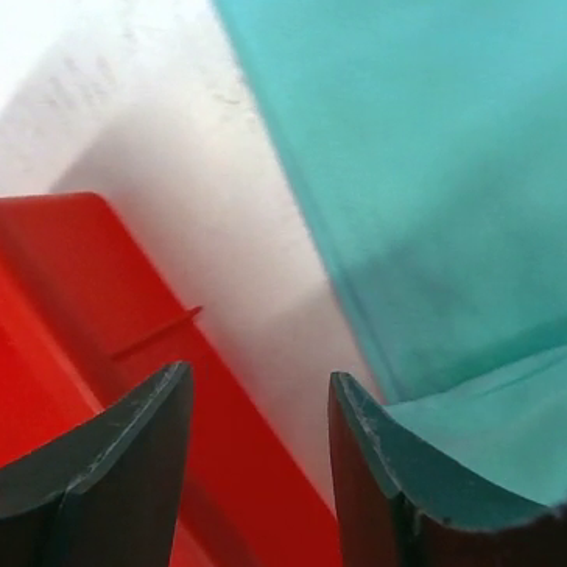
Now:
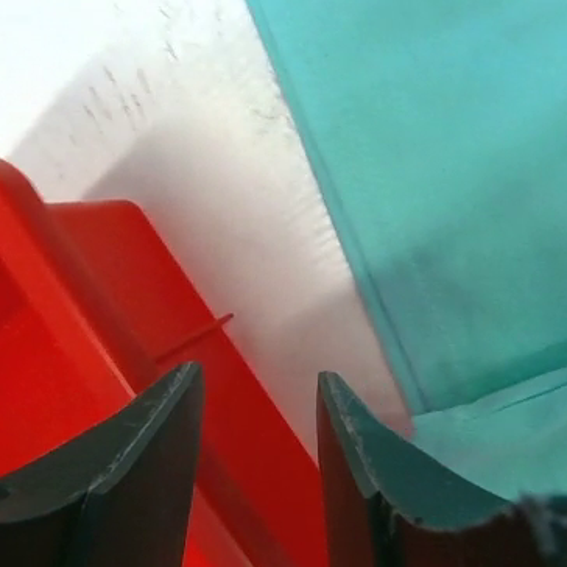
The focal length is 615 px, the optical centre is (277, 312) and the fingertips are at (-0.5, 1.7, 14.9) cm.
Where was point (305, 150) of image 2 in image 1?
[270, 135]
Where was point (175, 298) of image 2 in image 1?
[140, 291]
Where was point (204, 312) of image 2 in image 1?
[173, 305]
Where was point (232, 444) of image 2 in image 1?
[202, 440]
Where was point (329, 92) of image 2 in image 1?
[291, 73]
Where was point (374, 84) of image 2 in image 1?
[337, 64]
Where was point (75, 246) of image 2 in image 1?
[27, 242]
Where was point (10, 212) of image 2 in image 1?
out of view
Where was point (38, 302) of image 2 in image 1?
out of view
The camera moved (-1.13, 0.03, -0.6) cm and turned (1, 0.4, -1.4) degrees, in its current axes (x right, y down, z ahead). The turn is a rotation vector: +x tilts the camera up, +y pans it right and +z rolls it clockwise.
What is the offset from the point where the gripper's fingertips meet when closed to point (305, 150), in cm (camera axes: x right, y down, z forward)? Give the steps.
Match in image 1: (270, 135)
Lens distortion: small
With the camera's turn undone = (270, 135) rotated by (-1, -0.4, 1.4) degrees = (270, 146)
Disparity in x = 270 - 305 = -35 px
Pixels from centre = 270 - 277 = -7 px
Depth = (focal length × move right - pixels from centre × move ahead) / disparity = (615 × (-1.13) - (-7) × (-0.6)) / (-35) = (-694.95 - 4.2) / (-35) = -699.15 / (-35) = 20.0 cm
Right of the camera = (x - centre x) × depth / focal length = (305 - 277) × 20.0 / 615 = 0.9 cm
Down from the camera = (y - centre y) × depth / focal length = (150 - 312) × 20.0 / 615 = -5.3 cm
Offset = (right, down, depth) - fingertips = (0.9, -5.3, 20.0) - (-0.5, 1.7, 14.9) = (1.4, -7.0, 5.1) cm
Between the fingers? no
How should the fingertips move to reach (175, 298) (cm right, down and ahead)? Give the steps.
Match in image 1: (140, 291)
Lens distortion: small
With the camera's turn undone = (140, 291) rotated by (-1, -0.4, 1.4) degrees = (136, 298)
Disparity in x = 136 - 175 = -39 px
Pixels from centre = 136 - 277 = -141 px
Depth = (focal length × move right - pixels from centre × move ahead) / disparity = (615 × (-1.13) - (-141) × (-0.6)) / (-39) = (-694.95 - 84.6) / (-39) = -779.55 / (-39) = 20.0 cm
Right of the camera = (x - centre x) × depth / focal length = (175 - 277) × 20.0 / 615 = -3.3 cm
Down from the camera = (y - centre y) × depth / focal length = (298 - 312) × 20.0 / 615 = -0.5 cm
Offset = (right, down, depth) - fingertips = (-3.3, -0.5, 20.0) - (-0.5, 1.7, 14.9) = (-2.8, -2.2, 5.1) cm
Between the fingers? no
